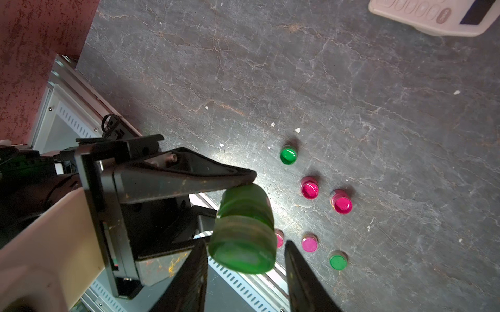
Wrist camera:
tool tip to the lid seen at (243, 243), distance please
1.7 cm
